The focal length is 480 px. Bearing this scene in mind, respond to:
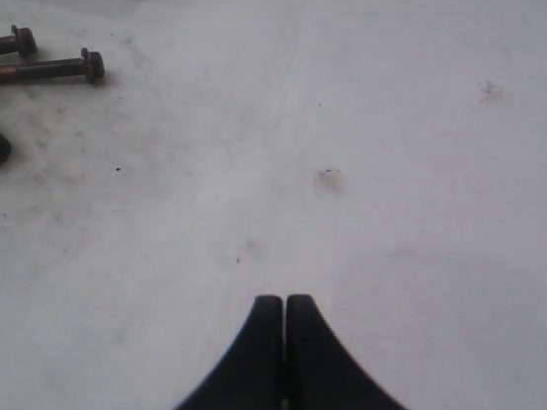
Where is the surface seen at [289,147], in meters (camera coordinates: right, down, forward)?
(0.009, -0.033, 0.281)

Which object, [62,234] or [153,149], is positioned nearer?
[62,234]

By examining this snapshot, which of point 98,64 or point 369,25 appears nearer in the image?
point 98,64

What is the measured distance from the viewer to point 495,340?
0.219 metres

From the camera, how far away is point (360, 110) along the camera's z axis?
309 millimetres

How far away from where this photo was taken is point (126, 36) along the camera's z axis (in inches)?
12.85

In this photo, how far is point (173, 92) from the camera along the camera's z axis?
298 mm

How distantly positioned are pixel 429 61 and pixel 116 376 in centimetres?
29.2

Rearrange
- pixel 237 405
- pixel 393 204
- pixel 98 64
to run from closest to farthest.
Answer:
pixel 237 405, pixel 393 204, pixel 98 64

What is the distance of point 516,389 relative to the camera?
20.6 centimetres

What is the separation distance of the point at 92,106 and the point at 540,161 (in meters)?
0.272

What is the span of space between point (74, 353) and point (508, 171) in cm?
25.1

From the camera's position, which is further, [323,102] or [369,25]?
[369,25]

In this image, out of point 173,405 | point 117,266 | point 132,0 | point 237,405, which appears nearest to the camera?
point 237,405

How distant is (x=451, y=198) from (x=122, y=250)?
17.7cm

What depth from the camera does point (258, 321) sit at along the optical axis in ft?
0.328

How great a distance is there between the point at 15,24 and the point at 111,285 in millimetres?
208

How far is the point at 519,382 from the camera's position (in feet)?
0.683

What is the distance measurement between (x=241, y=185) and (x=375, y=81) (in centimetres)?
13.4

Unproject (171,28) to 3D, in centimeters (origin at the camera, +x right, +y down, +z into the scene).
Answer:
(-7.1, -12.3, 33.8)

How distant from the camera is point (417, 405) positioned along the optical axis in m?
0.198

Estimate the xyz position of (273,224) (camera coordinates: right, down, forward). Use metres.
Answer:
(0.000, 0.010, 0.246)

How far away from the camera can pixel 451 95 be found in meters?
0.329
